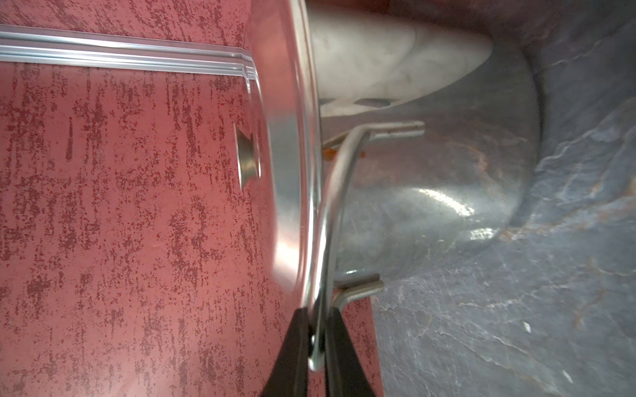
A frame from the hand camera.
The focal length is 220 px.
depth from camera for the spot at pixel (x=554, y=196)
145 mm
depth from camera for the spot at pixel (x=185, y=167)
379 mm
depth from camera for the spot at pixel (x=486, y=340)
197 mm
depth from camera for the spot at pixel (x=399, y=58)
120 mm
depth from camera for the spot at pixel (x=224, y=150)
401 mm
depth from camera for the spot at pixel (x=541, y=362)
160 mm
